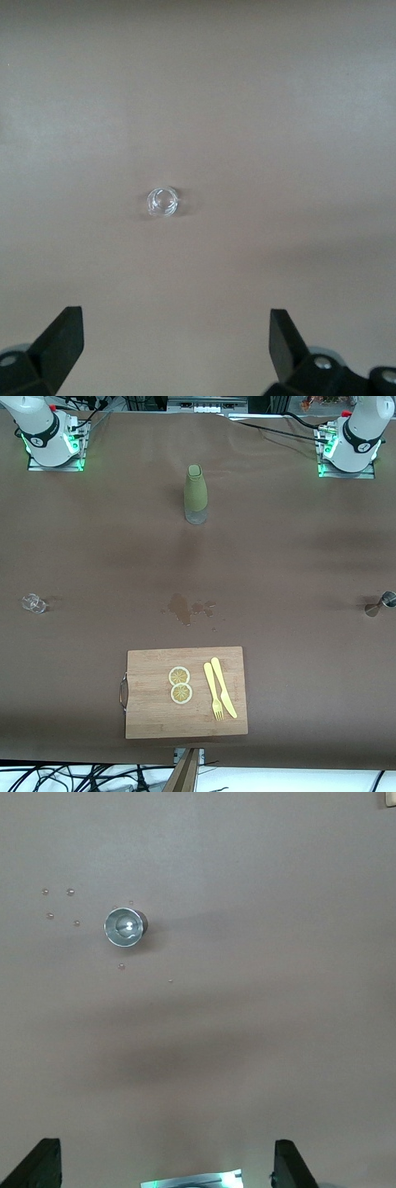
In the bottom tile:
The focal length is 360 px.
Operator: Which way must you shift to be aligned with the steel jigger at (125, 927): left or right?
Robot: Left for the steel jigger at (125, 927).
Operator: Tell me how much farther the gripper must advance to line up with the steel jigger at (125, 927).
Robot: It's 0.299 meters.
